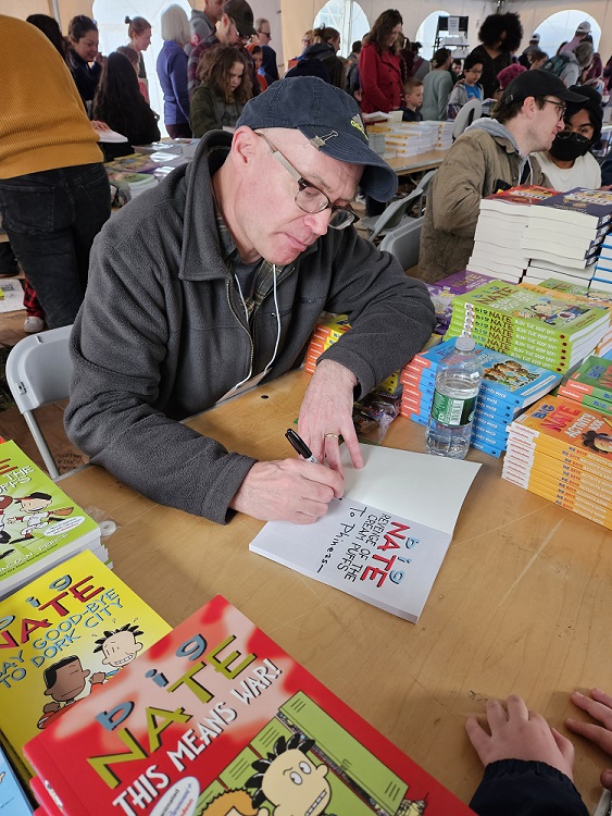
Q1. depth from camera for the navy baseball cap located at (323, 126)
(Unit: inches)
A1. 42.5

Q2. What is the longest measurement of the navy baseball cap located at (323, 126)? (Unit: inches)
A2. 9.0

Q3. How far is the eyeglasses located at (313, 195) from the navy baseball cap located at (323, 126)? (Unit: inches)
A3. 3.8

Q4. How far apart are the plastic water bottle located at (454, 402) and the open book located at (379, 530) in real space, point to point? (Unit: inches)
A4. 8.9

Q5. Please tell me how long the eyeglasses located at (313, 195) is. (Unit: inches)
A5. 7.4

Q6. how long the plastic water bottle in real life
(Unit: inches)
A6. 7.4

